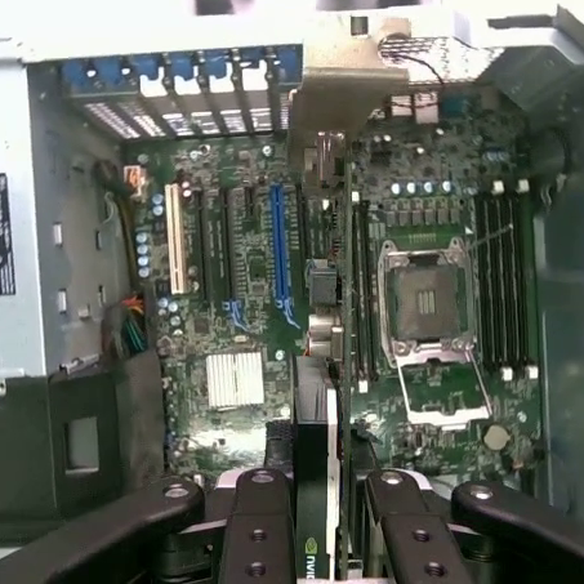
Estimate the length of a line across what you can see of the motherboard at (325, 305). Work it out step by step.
Real span ≈ 31.4 cm
Opposite edges: (146, 328), (534, 279)
Span in pixels = √((534 − 146)² + (328 − 279)²) = 391 px
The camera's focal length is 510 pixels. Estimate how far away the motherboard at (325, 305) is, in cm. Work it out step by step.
Distance = focal length × real span ÷ span in pixels = 510 × 31.4 ÷ 391 = 41.0 cm
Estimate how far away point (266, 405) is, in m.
0.411
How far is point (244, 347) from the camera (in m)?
0.410
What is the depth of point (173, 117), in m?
0.355
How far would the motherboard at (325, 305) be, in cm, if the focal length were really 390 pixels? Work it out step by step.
Distance = focal length × real span ÷ span in pixels = 390 × 31.4 ÷ 391 = 31.3 cm
